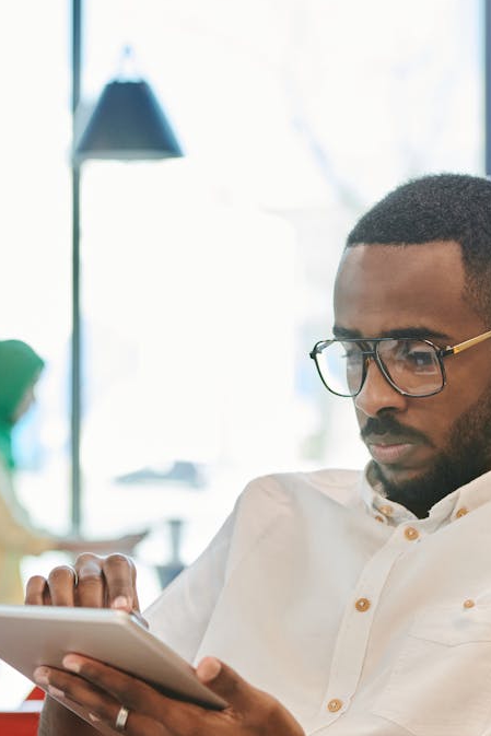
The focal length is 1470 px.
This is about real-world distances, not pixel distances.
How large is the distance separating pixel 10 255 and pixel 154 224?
53 centimetres

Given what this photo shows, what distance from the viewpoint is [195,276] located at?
5310 mm

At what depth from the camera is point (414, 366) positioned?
1813mm

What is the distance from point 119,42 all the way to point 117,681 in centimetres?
425

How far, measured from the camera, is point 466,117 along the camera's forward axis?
17.1ft

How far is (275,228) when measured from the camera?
5.32 meters

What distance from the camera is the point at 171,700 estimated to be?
1.32m

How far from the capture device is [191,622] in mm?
1976

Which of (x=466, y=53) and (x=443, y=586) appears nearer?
(x=443, y=586)

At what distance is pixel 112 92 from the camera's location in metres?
4.88

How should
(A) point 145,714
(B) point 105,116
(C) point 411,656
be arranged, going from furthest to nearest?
(B) point 105,116 > (C) point 411,656 > (A) point 145,714

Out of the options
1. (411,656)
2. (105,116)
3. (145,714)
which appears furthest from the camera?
(105,116)

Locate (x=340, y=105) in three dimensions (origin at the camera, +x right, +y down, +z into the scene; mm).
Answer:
(337, -927, 5245)

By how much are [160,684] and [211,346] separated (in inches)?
159

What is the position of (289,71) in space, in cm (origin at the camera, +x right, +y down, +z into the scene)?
(16, -105, 526)

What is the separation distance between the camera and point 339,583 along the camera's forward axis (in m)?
1.89

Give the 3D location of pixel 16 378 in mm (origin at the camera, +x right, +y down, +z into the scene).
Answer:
(-771, 37, 4962)

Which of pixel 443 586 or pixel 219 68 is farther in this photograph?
pixel 219 68

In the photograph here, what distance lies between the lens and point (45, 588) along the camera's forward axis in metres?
1.59

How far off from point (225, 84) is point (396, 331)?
3615 millimetres

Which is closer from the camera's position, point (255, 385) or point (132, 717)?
point (132, 717)

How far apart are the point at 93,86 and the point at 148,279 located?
71 cm
